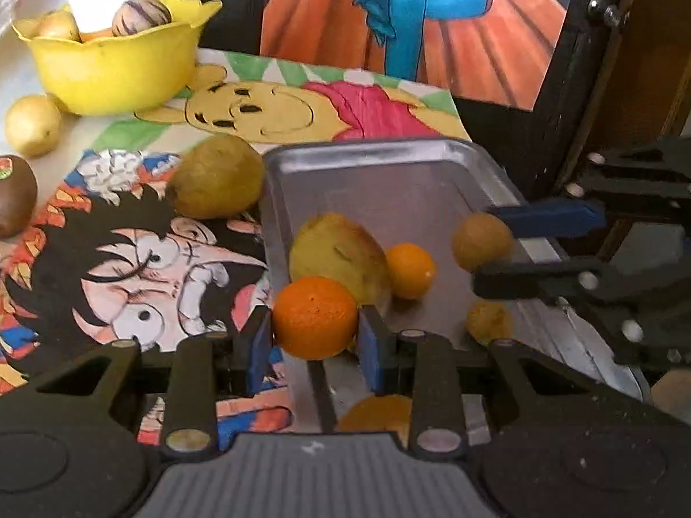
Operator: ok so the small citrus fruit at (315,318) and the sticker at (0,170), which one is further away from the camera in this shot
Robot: the sticker
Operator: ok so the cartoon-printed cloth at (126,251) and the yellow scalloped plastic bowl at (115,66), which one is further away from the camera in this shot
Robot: the yellow scalloped plastic bowl
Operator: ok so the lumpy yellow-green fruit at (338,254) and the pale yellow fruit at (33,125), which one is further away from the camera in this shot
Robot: the pale yellow fruit
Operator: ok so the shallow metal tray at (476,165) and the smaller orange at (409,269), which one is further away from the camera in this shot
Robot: the shallow metal tray
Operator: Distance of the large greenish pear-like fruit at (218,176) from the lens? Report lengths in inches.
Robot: 10.3 inches
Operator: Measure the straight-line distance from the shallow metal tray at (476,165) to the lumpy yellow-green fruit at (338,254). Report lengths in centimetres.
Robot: 20.7 centimetres
